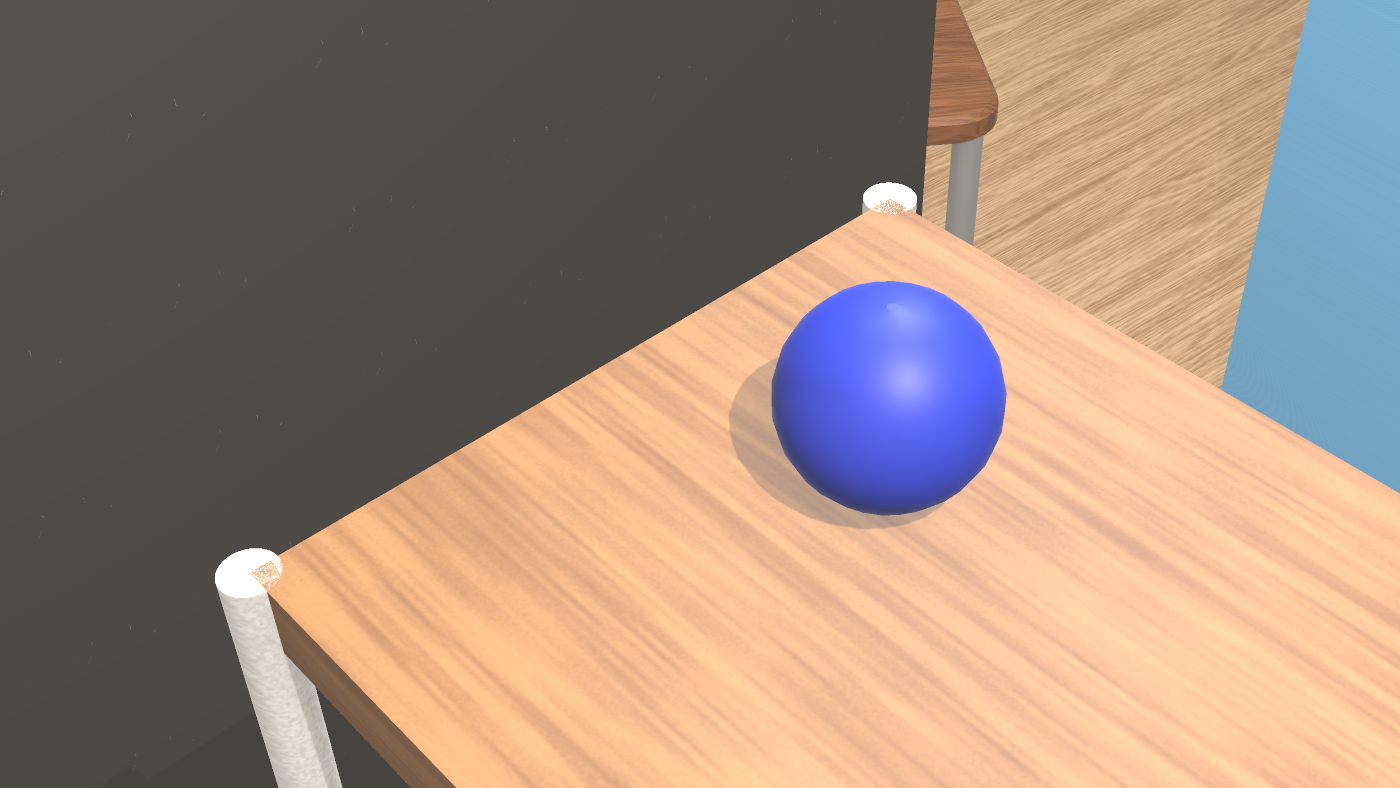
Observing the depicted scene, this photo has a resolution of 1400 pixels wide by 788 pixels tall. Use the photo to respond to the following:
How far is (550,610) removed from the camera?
0.969 ft

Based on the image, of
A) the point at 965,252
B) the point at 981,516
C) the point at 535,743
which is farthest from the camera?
the point at 965,252

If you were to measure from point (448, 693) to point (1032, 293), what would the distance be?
14.5cm

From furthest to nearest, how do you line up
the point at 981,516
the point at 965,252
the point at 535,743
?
1. the point at 965,252
2. the point at 981,516
3. the point at 535,743

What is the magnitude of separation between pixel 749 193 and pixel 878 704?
380 millimetres

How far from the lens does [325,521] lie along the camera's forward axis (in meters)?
0.592

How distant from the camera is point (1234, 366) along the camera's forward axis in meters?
1.890

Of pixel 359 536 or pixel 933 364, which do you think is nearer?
pixel 933 364

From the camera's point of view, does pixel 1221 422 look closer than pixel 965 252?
Yes

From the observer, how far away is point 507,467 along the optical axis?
32.1cm

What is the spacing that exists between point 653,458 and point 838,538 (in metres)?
0.038

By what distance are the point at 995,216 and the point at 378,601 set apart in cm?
199.6

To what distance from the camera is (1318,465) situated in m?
0.316

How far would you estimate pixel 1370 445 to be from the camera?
178.2 centimetres

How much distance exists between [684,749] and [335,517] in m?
0.342

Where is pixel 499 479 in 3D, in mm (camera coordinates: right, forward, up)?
(-36, 319, -15)

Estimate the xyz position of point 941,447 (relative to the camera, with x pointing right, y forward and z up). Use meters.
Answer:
(0.039, 0.286, -0.009)

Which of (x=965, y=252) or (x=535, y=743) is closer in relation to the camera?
(x=535, y=743)

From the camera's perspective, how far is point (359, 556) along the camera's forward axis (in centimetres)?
30.6

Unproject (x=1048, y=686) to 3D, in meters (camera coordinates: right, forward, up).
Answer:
(0.055, 0.281, -0.046)

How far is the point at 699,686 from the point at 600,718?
0.017m

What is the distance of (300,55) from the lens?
1.608 feet

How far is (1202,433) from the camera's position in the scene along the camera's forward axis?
323mm
